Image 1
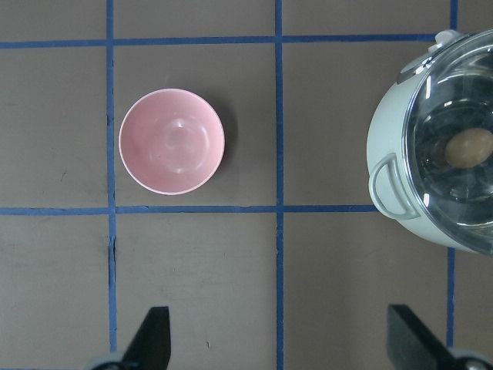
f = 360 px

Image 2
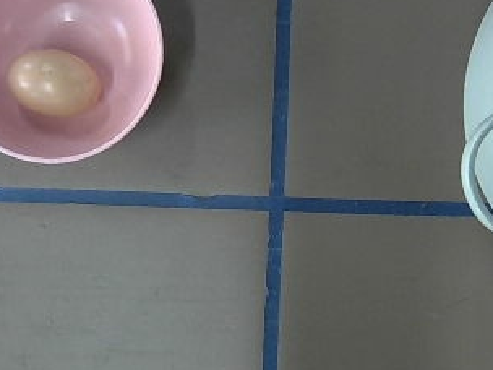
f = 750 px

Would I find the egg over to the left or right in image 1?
right
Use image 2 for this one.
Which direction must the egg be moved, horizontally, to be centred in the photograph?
right
